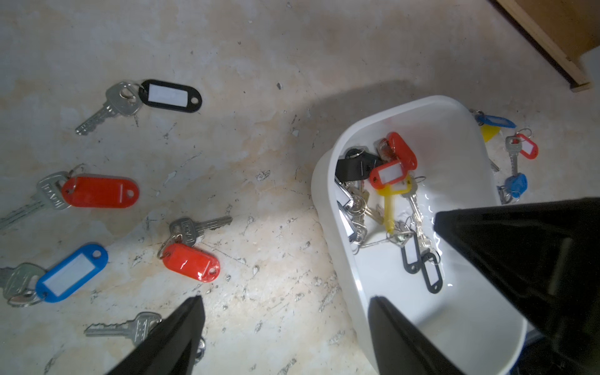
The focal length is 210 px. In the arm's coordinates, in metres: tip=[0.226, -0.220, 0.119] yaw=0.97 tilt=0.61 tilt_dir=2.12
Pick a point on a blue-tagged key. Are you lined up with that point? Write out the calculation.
Blue-tagged key: at (86, 262)
Going straight down, the gripper lands at: (262, 253)
Error right in the picture: about -0.136 m
Error up in the picture: about 0.002 m
Picture right, in the arm's axes = (cos(yaw), sin(yaw)) = (cos(0.97), sin(0.97)) = (0.565, 0.825)
Picture up, in the arm's axes = (-sin(yaw), cos(yaw)) = (-0.825, 0.565)
Move = error right * picture right + error up * picture up = -0.136 * (0.565, 0.825) + 0.002 * (-0.825, 0.565) = (-0.078, -0.111) m
Target = tip + move = (0.226, -0.220) + (-0.078, -0.111) = (0.148, -0.331) m
Distance to move = sqrt((-0.078)^2 + (-0.111)^2) = 0.136 m
Lined up (within 0.02 m)? 0.136 >= 0.02, so no
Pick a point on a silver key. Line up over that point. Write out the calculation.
Silver key: at (117, 106)
Going straight down, the gripper lands at: (262, 253)
Error right in the picture: about -0.120 m
Error up in the picture: about 0.119 m
Picture right, in the arm's axes = (cos(yaw), sin(yaw)) = (cos(0.97), sin(0.97)) = (0.565, 0.825)
Picture up, in the arm's axes = (-sin(yaw), cos(yaw)) = (-0.825, 0.565)
Move = error right * picture right + error up * picture up = -0.120 * (0.565, 0.825) + 0.119 * (-0.825, 0.565) = (-0.166, -0.032) m
Target = tip + move = (0.226, -0.220) + (-0.166, -0.032) = (0.060, -0.252) m
Distance to move = sqrt((-0.166)^2 + (-0.032)^2) = 0.169 m
Already lined up (within 0.02 m)? 0.169 >= 0.02, so no
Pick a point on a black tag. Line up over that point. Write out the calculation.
Black tag: at (178, 97)
Going straight down, the gripper lands at: (262, 253)
Error right in the picture: about -0.075 m
Error up in the picture: about 0.131 m
Picture right, in the arm's axes = (cos(yaw), sin(yaw)) = (cos(0.97), sin(0.97)) = (0.565, 0.825)
Picture up, in the arm's axes = (-sin(yaw), cos(yaw)) = (-0.825, 0.565)
Move = error right * picture right + error up * picture up = -0.075 * (0.565, 0.825) + 0.131 * (-0.825, 0.565) = (-0.150, 0.012) m
Target = tip + move = (0.226, -0.220) + (-0.150, 0.012) = (0.076, -0.208) m
Distance to move = sqrt((-0.150)^2 + 0.012^2) = 0.150 m
Already lined up (within 0.02 m)? 0.150 >= 0.02, so no
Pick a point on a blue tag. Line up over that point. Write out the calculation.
Blue tag: at (515, 184)
Going straight down, the gripper lands at: (262, 253)
Error right in the picture: about 0.351 m
Error up in the picture: about 0.070 m
Picture right, in the arm's axes = (cos(yaw), sin(yaw)) = (cos(0.97), sin(0.97)) = (0.565, 0.825)
Picture up, in the arm's axes = (-sin(yaw), cos(yaw)) = (-0.825, 0.565)
Move = error right * picture right + error up * picture up = 0.351 * (0.565, 0.825) + 0.070 * (-0.825, 0.565) = (0.141, 0.329) m
Target = tip + move = (0.226, -0.220) + (0.141, 0.329) = (0.367, 0.109) m
Distance to move = sqrt(0.141^2 + 0.329^2) = 0.358 m
Already lined up (within 0.02 m)? 0.358 >= 0.02, so no
